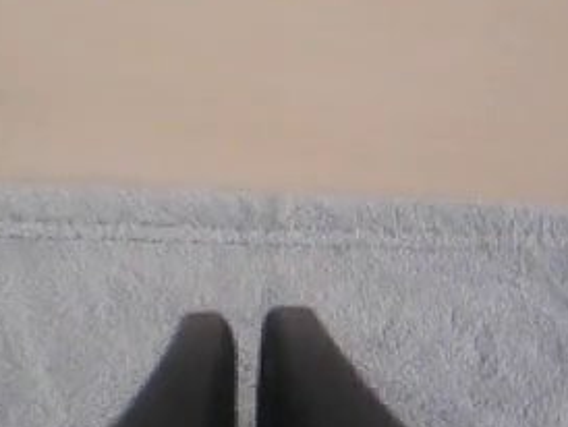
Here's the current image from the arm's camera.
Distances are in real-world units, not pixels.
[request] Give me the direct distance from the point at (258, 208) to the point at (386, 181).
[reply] 5.9 cm
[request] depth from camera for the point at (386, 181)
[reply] 42.3 cm
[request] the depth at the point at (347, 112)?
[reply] 44.3 cm
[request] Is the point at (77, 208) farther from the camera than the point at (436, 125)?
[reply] no
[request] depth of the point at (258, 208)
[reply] 39.7 cm
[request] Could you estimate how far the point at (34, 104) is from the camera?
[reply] 41.2 cm
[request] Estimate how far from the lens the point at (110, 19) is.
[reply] 45.0 cm
